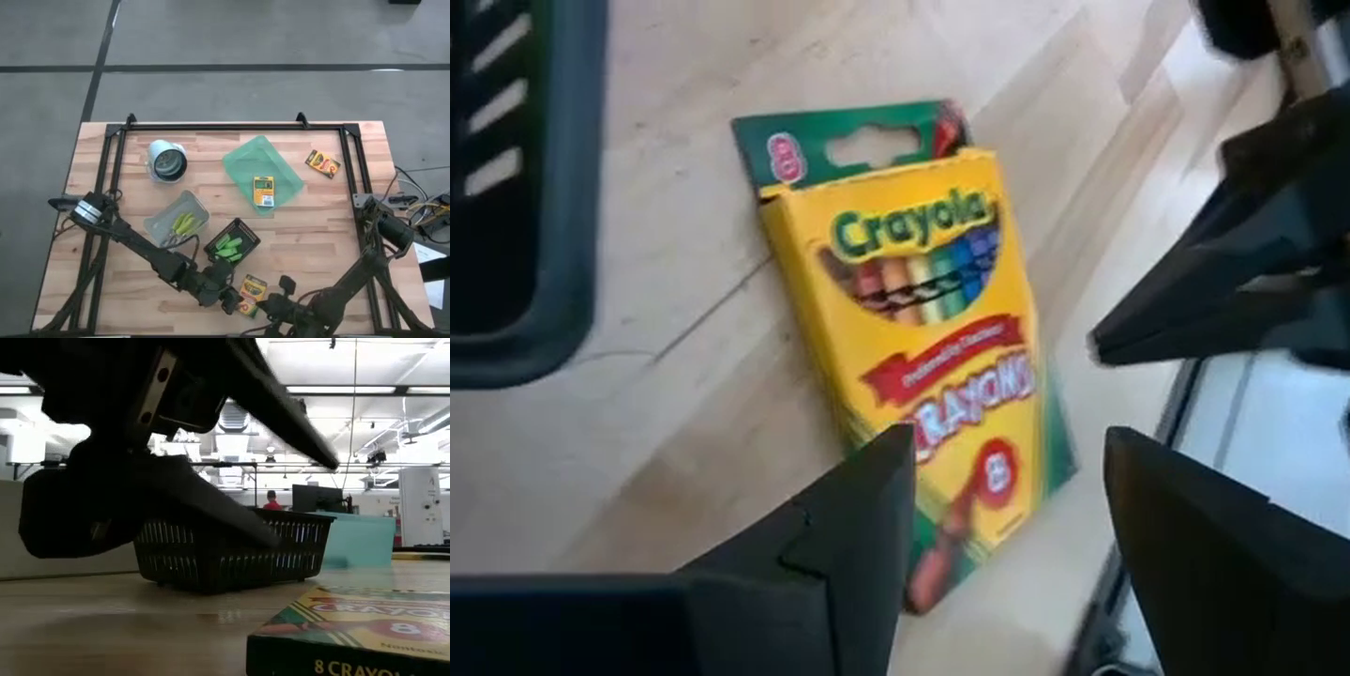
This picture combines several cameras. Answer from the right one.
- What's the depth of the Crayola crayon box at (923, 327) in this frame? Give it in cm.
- 14.2 cm
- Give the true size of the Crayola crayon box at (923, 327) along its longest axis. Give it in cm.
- 11.3 cm
